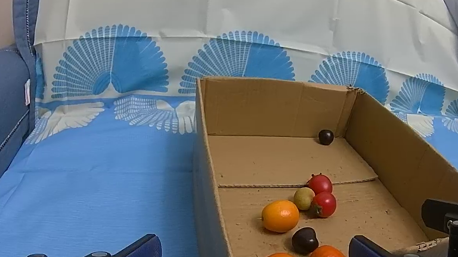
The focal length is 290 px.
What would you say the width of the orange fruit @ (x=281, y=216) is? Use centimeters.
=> 4.2cm
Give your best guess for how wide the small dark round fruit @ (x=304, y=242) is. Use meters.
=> 0.027m
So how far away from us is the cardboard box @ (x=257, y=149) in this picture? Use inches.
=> 18.4in
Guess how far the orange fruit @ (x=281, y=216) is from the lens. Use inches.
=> 12.3in
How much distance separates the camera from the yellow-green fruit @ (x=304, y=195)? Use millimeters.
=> 361mm
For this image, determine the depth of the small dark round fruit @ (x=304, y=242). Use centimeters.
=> 29.4cm
